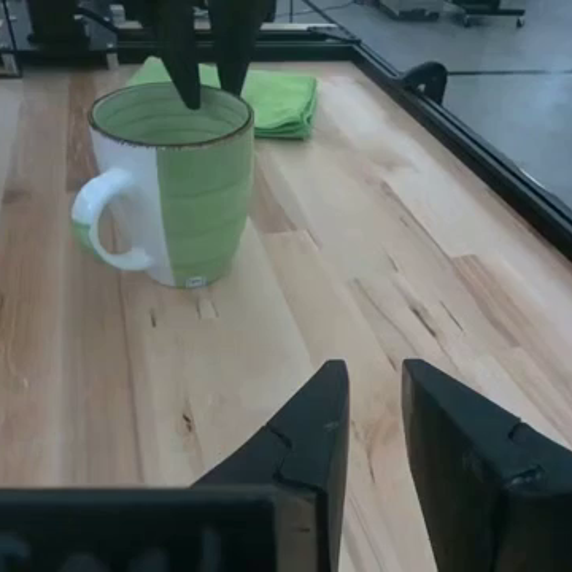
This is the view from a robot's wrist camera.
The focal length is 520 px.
**Question:** Assuming x increases rightward, does the green mug have a larger x-coordinate than the image's centre pixel?
**Answer:** no

**Question:** Of right or left, which half of the picture contains the green mug?
**Answer:** left

